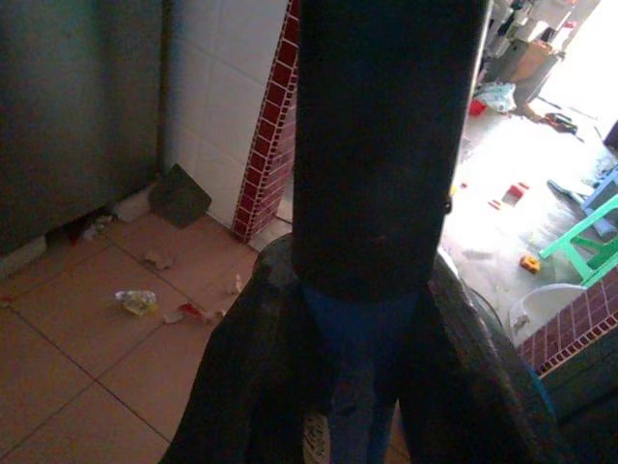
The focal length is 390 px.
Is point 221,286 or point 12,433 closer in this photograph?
point 12,433

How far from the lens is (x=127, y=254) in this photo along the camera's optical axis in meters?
1.053

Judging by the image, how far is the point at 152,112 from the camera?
3.419 ft

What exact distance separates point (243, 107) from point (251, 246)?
0.424 meters

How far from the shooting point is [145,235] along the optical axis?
3.687 feet

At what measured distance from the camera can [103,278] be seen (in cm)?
97.8

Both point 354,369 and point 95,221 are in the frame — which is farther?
point 95,221

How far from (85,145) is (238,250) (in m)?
0.495

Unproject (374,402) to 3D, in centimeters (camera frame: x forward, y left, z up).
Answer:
(7.9, -1.2, -3.6)

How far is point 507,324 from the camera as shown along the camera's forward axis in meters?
1.345

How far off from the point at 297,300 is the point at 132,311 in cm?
98.9

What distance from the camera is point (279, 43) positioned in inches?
35.13

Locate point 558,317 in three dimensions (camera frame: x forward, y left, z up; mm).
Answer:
(1075, -672, -249)

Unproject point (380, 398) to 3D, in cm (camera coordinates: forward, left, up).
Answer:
(7.9, -1.4, -3.5)

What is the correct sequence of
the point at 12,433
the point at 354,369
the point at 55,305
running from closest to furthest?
the point at 354,369
the point at 12,433
the point at 55,305

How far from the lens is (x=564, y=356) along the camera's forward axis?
37.78 inches

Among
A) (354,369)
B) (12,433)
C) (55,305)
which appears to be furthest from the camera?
(55,305)

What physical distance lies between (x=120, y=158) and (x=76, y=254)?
10.74 inches

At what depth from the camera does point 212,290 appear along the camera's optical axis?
3.468 ft

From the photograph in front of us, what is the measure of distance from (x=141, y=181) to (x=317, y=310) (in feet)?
3.929

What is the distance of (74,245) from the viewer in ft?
3.355

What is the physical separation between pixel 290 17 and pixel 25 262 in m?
0.842

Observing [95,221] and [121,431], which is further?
[95,221]
